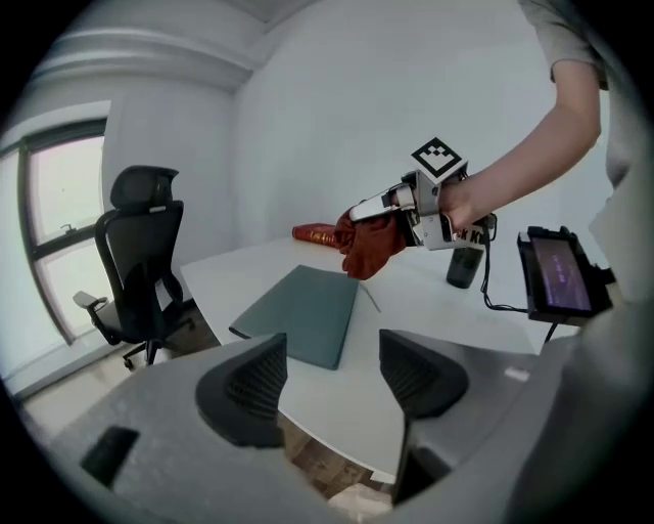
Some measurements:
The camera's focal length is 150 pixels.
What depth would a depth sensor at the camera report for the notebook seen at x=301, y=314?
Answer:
approx. 8.9 in
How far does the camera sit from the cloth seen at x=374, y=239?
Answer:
approx. 9.3 in
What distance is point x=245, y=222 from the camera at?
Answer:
approx. 45.3 in
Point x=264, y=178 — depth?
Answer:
approx. 36.1 in
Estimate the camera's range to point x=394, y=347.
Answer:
approx. 2.8 in
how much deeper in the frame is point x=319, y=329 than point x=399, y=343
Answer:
approx. 5.3 in
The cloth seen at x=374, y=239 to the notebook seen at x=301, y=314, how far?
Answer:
approx. 6.4 in
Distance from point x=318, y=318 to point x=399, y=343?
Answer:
approx. 6.6 in
